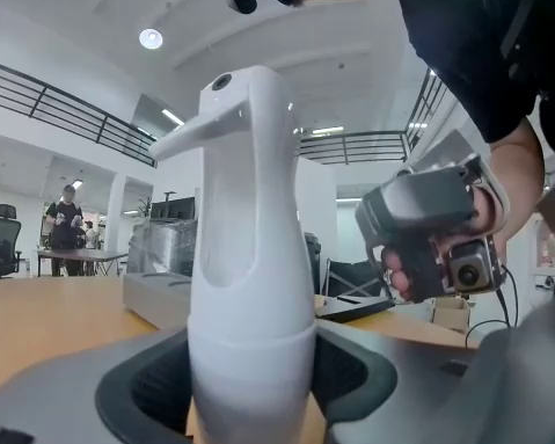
Prompt: i need the depth for the spot at [156, 168]
No need to be exact.
Response: 376 cm

Prompt: Am I right that the spot at [163, 190] is closer to the camera than the spot at [350, 106], or not?
Response: yep

Prompt: From where this photo was taken, how far away is the spot at [118, 176]? No need to be exact.
Response: 287 cm

Prompt: please estimate depth for the spot at [189, 182]
No need to be exact.
Response: 329 cm

Prompt: Compute the depth of the spot at [106, 174] in camera coordinates. No need to be exact.
Response: 272 cm

Prompt: How far off is the spot at [122, 138] from whoever took this picture? No need to be exact.
Response: 302 cm

Prompt: How far is the spot at [106, 174] from the spot at [350, 106]? No need to be exact.
Response: 745 cm

